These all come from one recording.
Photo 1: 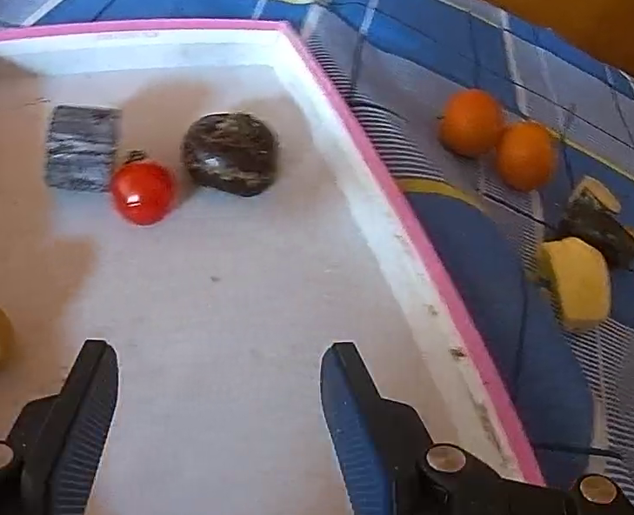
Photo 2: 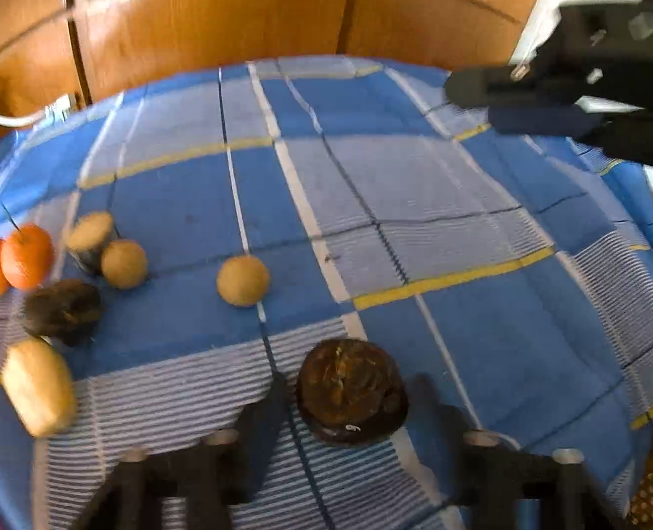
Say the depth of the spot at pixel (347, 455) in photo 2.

4.2 in

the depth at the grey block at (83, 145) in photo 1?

7.3 in

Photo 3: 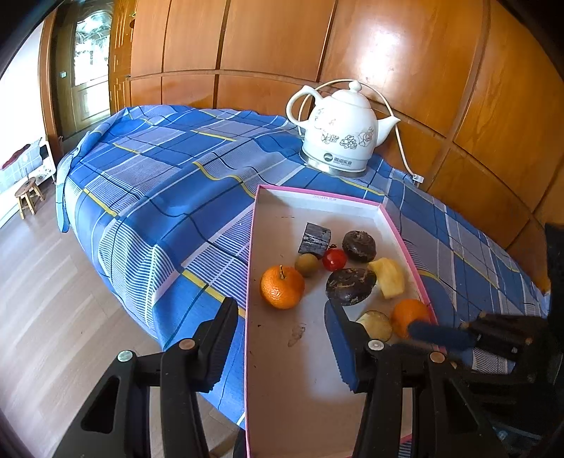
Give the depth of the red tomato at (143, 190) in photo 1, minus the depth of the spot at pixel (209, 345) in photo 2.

2.6 in

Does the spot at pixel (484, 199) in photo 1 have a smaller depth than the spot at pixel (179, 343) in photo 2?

no

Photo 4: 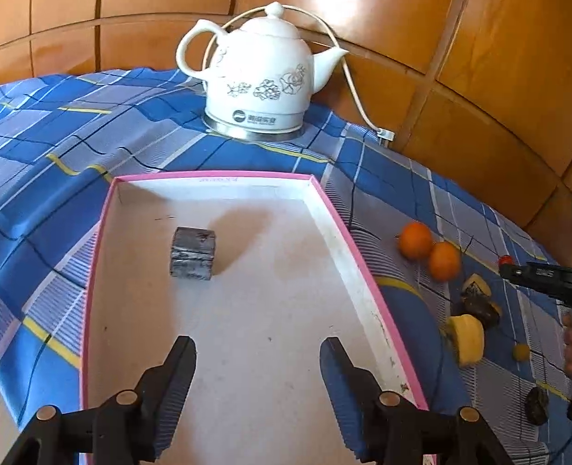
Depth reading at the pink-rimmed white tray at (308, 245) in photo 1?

9.0 in

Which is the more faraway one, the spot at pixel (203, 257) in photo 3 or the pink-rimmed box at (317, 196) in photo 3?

the pink-rimmed box at (317, 196) in photo 3

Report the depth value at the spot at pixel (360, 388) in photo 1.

4.1 in

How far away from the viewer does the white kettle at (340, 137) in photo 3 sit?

13.9 in

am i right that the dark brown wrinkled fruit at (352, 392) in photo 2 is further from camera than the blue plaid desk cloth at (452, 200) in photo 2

no

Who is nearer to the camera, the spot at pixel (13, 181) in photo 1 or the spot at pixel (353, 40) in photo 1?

the spot at pixel (13, 181) in photo 1

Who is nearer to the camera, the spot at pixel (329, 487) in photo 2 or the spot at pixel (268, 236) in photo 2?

the spot at pixel (329, 487) in photo 2

